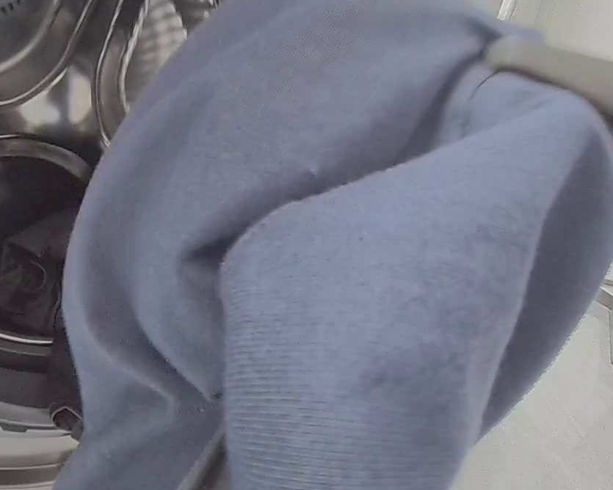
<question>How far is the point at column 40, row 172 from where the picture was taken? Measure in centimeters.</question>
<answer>About 37.6 cm.</answer>
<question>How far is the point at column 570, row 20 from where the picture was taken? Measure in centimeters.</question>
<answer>About 172.9 cm.</answer>
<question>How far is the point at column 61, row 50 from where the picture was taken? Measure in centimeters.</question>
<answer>About 31.4 cm.</answer>
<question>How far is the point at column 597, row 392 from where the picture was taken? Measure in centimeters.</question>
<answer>About 119.5 cm.</answer>
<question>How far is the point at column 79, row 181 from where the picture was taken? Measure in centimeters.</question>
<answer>About 41.1 cm.</answer>
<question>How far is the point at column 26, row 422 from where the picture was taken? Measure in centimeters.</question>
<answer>About 20.4 cm.</answer>
